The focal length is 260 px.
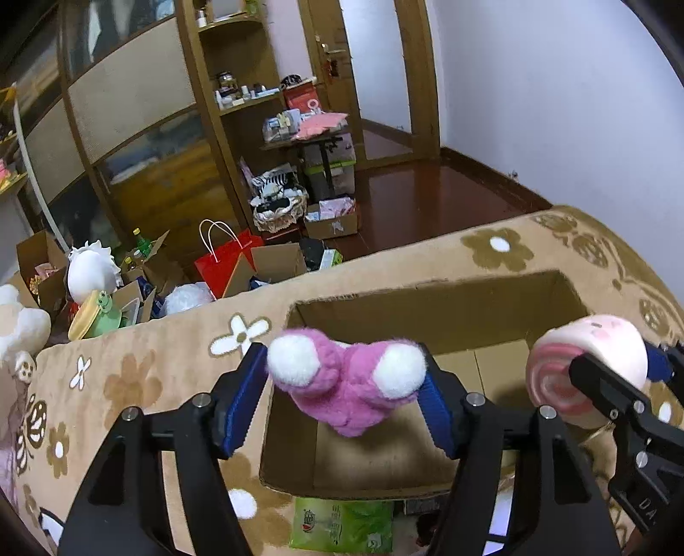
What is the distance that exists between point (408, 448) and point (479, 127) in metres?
1.899

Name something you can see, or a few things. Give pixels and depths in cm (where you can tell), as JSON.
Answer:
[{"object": "open cardboard box", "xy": [432, 294], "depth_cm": 19.7}, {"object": "pink plush bear", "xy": [349, 385], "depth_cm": 9.9}, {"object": "red bag", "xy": [226, 261], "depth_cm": 75.1}, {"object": "green packet", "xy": [342, 526]}]

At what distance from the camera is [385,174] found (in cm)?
178.0

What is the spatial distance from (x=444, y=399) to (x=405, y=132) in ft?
6.945

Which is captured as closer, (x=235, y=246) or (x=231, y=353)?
(x=231, y=353)

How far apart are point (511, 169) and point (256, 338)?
1.698 metres

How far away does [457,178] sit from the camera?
64.41 inches

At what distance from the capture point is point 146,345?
338mm

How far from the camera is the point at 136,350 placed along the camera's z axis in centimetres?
33.2

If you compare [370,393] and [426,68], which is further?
[426,68]

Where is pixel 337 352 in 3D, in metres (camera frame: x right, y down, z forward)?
(-0.001, 0.028, 0.099)

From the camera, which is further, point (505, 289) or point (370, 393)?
point (505, 289)

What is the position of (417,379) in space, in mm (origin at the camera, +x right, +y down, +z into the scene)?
(28, 35, 86)

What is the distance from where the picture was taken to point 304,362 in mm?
88

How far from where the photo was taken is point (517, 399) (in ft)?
0.653

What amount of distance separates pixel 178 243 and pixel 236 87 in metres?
0.868

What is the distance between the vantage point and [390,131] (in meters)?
1.748

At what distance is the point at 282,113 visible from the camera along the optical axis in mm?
992
